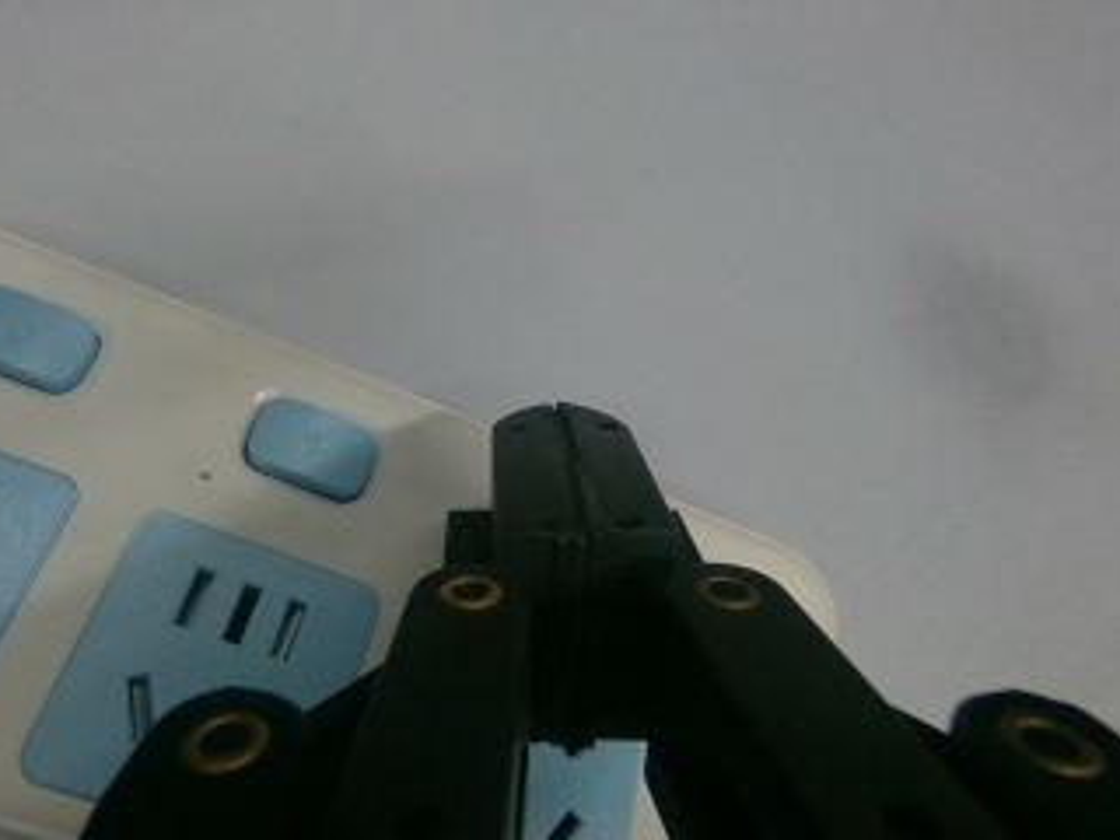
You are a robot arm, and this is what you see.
(1) How wide is the blue button where the fingers would close on it, in mm?
Solution: 11
(2) The blue button — real length, in mm?
Solution: 19
(3) Estimate the camera's range to the strip. [mm]
Solution: 103
(4) Tell me the distance between the camera and the blue button. [mm]
Solution: 111
(5) distance the strip near [180, 509] and the blue button near [309, 446]
[mm]
Solution: 20
